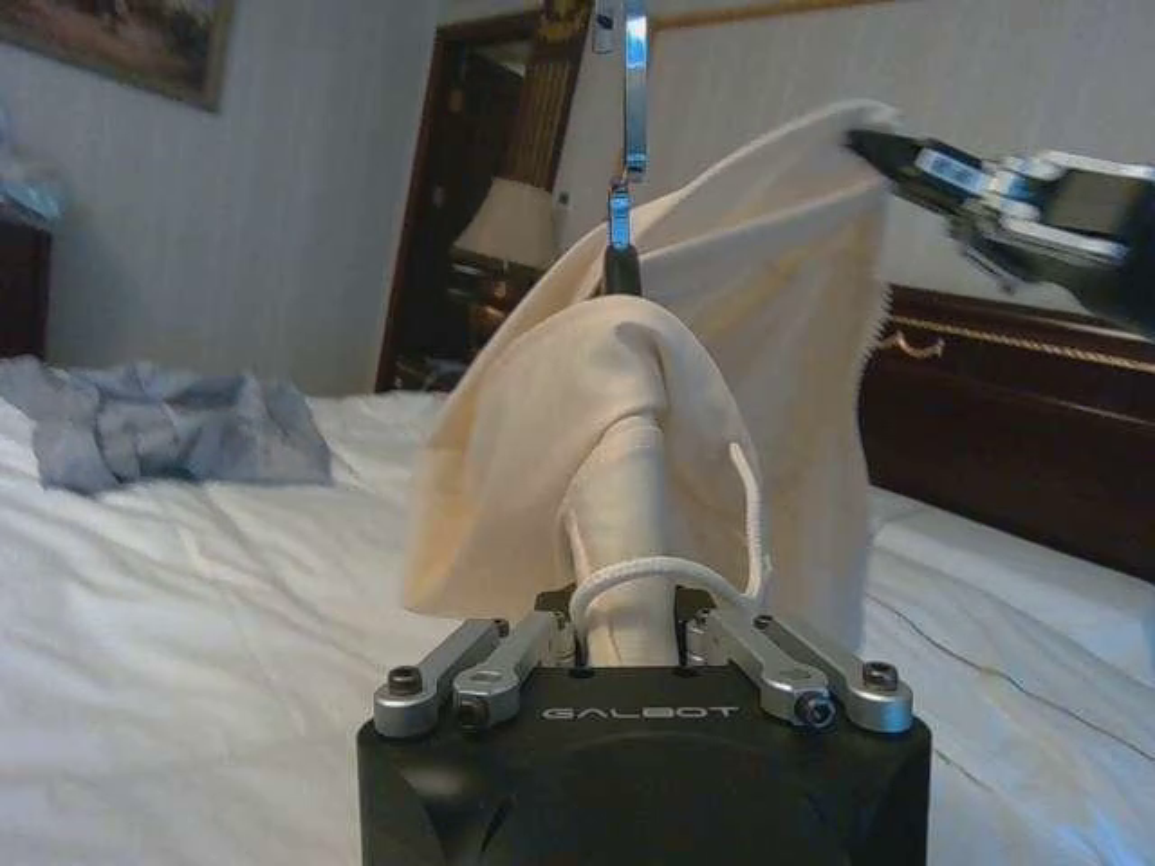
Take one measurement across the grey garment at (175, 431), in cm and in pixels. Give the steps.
Physical span ≈ 46.2 cm
Opposite edges: (33, 425), (324, 439)
Apparent span = √((324 − 33)² + (439 − 425)²) = 291 px
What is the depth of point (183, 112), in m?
2.98
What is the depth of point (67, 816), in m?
0.45
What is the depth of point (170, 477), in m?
1.01
